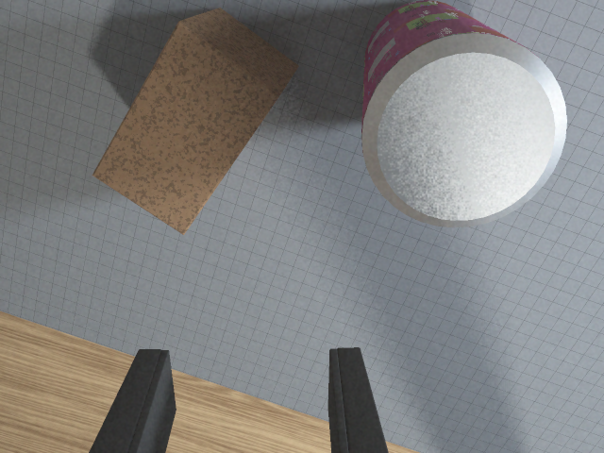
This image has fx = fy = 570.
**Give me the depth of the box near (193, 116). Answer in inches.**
8.8 inches

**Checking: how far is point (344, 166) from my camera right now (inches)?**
11.6 inches

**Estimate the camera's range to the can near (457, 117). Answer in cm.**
14.5 centimetres

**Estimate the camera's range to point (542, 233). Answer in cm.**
29.9 centimetres

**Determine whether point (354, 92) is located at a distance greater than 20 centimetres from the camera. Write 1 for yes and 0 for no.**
1

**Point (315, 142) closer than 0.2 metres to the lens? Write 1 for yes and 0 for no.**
0

